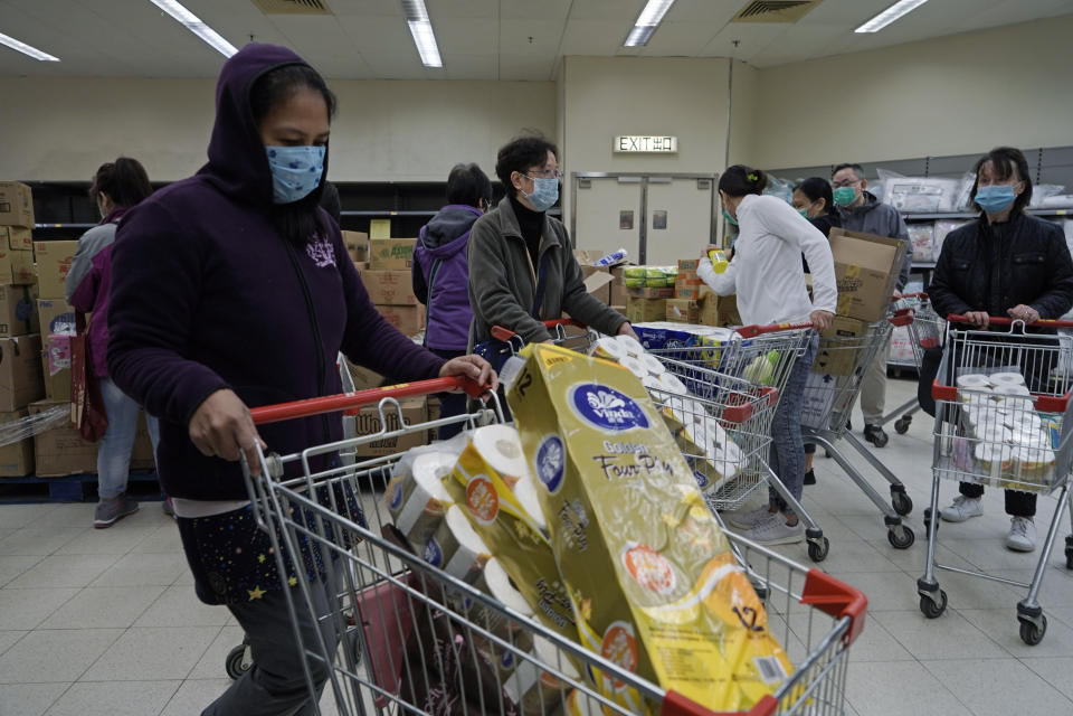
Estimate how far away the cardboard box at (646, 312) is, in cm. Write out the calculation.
Endpoints: (625, 310), (666, 311)
Real span: about 25.7 cm
Apparent span = sqrt((666 - 625)^2 + (311 - 310)^2) = 41 px
Focal length: about 660 px
Distance = focal length * real span / apparent span = 660 * 25.7 / 41 = 413.7 cm
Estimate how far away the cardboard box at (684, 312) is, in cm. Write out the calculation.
Endpoints: (665, 311), (699, 311)
Real span: about 20.1 cm
Apparent span = 699 - 665 = 34 px
Distance = focal length * real span / apparent span = 660 * 20.1 / 34 = 390.2 cm
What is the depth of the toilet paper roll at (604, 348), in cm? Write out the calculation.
Endpoints: (588, 350), (619, 362)
Real span: about 10.3 cm
Apparent span = sqrt((619 - 588)^2 + (362 - 350)^2) = 33 px
Distance = focal length * real span / apparent span = 660 * 10.3 / 33 = 206.0 cm
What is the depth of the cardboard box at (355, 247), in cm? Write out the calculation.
Endpoints: (358, 231), (358, 264)
Real span: about 25.0 cm
Apparent span = 264 - 231 = 33 px
Distance = focal length * real span / apparent span = 660 * 25.0 / 33 = 500.0 cm
